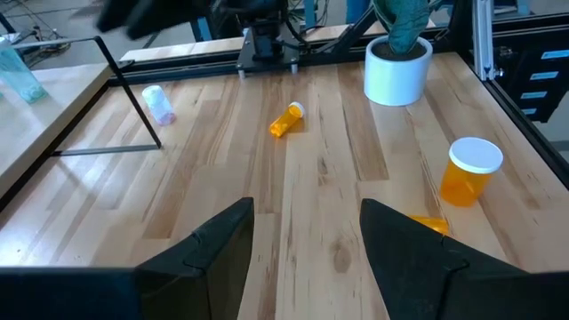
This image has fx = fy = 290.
> Scanning the image left to right, which of the orange vial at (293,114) or the white cap at (475,154) would the arm reach last?
[A] the orange vial
[B] the white cap
B
> Someone told to hand over the right one of the orange vial and the white cap at (475,154), as seen in this photo, gives the orange vial. Was that wrong?
[A] yes
[B] no
A
> When rendering a z-buffer whose values increase with distance from the camera, which has the larger value, the orange vial or the white cap at (475,154)?
[A] the white cap
[B] the orange vial
B
